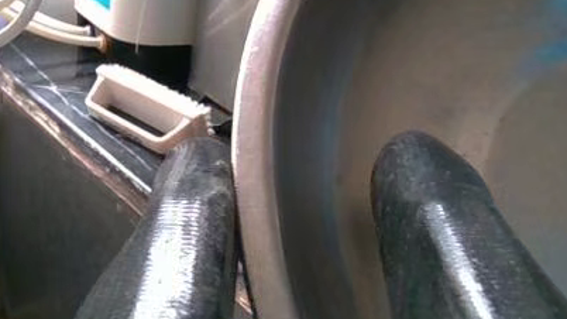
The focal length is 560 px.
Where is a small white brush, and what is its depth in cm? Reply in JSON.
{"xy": [147, 105], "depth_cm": 30.8}
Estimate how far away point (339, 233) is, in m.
0.108
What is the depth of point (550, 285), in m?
0.062
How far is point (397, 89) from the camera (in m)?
0.129
